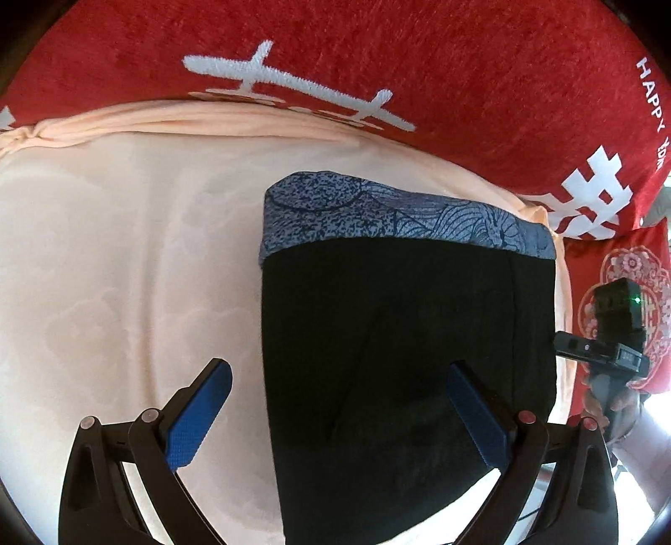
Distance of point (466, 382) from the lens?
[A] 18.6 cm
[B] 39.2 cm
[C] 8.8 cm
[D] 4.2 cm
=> [C] 8.8 cm
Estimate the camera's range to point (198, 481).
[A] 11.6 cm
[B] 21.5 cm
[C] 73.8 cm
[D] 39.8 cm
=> [A] 11.6 cm
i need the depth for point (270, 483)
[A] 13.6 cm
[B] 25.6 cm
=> [A] 13.6 cm
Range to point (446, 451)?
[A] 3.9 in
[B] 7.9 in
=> [A] 3.9 in
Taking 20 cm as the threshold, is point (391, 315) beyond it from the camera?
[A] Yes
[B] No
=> [B] No
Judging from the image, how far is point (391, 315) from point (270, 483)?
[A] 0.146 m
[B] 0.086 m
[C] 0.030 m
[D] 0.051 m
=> [A] 0.146 m
